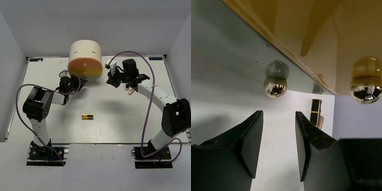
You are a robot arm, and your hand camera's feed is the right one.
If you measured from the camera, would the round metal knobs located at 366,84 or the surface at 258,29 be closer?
The surface at 258,29.
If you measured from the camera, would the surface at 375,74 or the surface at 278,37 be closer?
The surface at 278,37.
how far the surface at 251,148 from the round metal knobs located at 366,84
9 cm.
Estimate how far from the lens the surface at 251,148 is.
10 cm.
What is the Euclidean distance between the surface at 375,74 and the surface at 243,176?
11 cm.
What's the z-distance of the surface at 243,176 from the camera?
8 cm.
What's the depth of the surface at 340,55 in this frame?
8 cm.
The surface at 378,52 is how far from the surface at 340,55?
2 cm.
